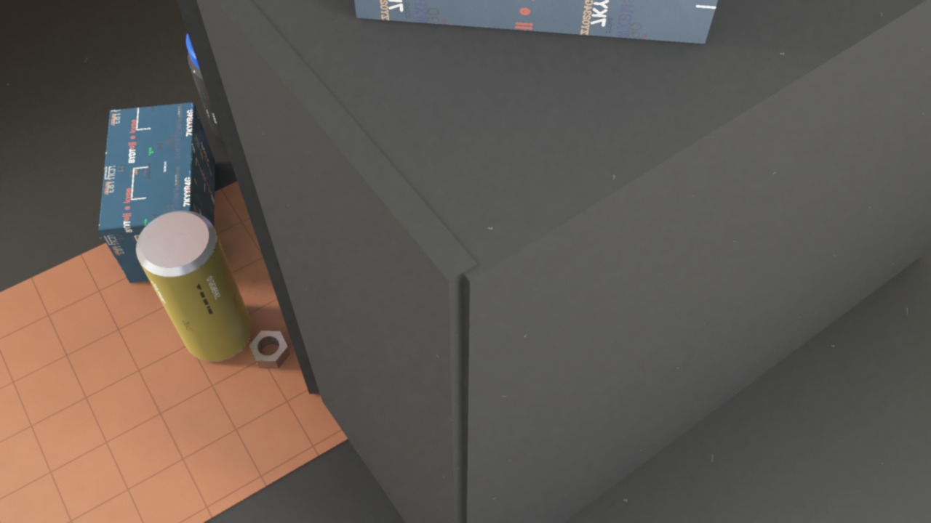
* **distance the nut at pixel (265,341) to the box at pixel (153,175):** 15.5 cm
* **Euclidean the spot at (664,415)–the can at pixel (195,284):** 32.2 cm
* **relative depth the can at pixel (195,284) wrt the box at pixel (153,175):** -9.5 cm
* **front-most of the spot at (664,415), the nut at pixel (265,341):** the spot at (664,415)
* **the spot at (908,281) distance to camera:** 76.0 cm
